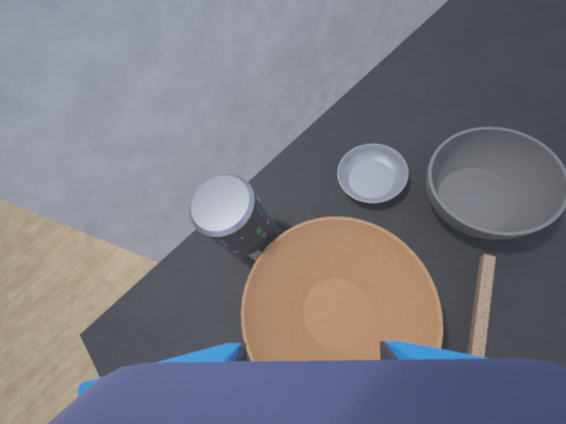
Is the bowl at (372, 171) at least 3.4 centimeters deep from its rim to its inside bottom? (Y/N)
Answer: N
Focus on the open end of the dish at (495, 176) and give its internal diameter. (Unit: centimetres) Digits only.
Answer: 12.0
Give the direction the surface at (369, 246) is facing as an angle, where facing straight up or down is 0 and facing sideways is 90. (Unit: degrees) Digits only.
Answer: 47
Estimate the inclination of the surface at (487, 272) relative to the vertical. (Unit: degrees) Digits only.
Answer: 90
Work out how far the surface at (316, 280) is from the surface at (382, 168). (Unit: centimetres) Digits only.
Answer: 17.0
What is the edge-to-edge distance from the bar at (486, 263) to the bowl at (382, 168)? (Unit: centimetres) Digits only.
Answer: 10.9
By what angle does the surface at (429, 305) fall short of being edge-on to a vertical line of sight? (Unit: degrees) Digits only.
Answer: 33
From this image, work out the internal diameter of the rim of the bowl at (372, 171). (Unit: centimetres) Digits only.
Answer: 8.2
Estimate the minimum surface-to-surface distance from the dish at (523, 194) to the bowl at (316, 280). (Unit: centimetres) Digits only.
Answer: 5.6
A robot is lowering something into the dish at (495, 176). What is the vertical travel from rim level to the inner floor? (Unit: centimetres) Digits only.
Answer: 5.0
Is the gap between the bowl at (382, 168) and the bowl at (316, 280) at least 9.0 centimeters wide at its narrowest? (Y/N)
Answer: N
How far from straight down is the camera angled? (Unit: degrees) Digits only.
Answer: 26
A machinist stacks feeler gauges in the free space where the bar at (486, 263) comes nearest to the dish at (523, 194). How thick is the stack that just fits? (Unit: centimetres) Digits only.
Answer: 1.7
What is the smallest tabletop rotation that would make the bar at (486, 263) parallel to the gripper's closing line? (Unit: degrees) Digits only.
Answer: 69
